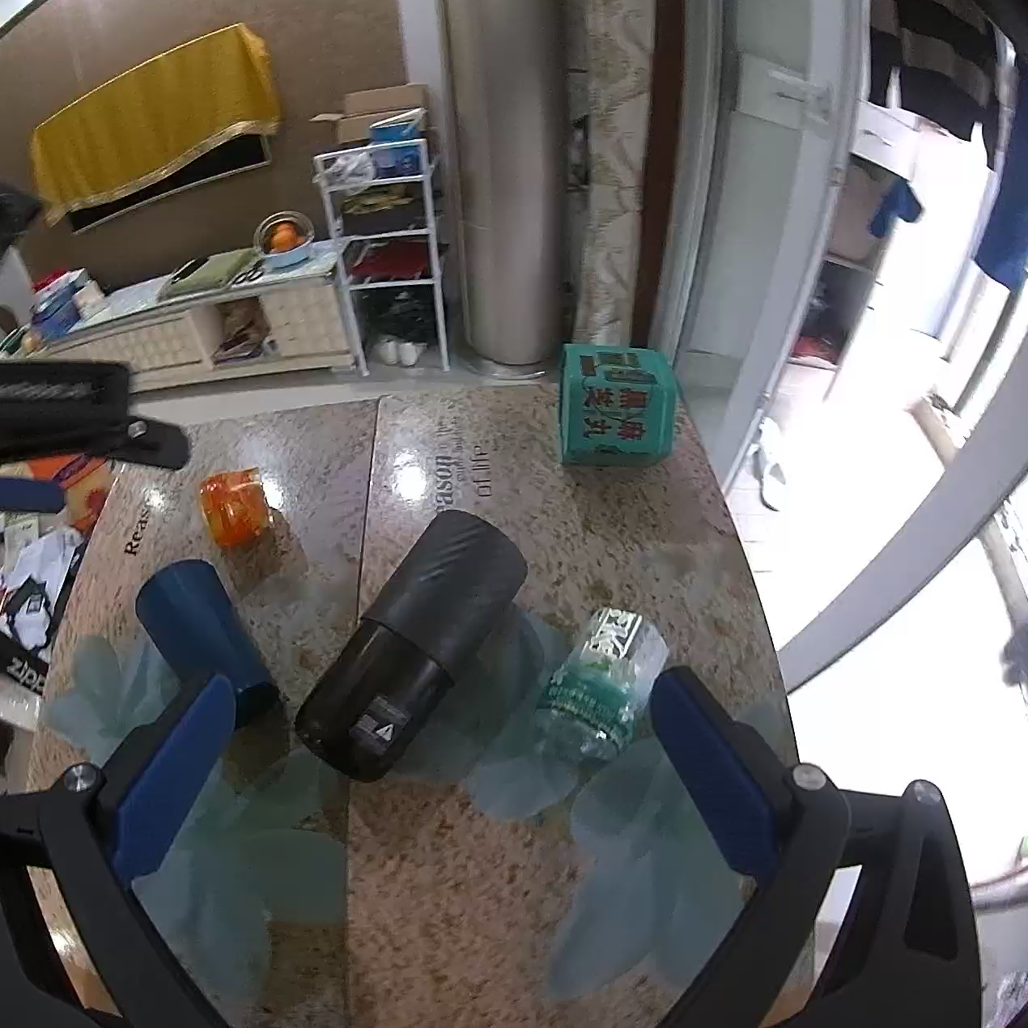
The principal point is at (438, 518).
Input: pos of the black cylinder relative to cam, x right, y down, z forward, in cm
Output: 0.9, 3.1, 30.9
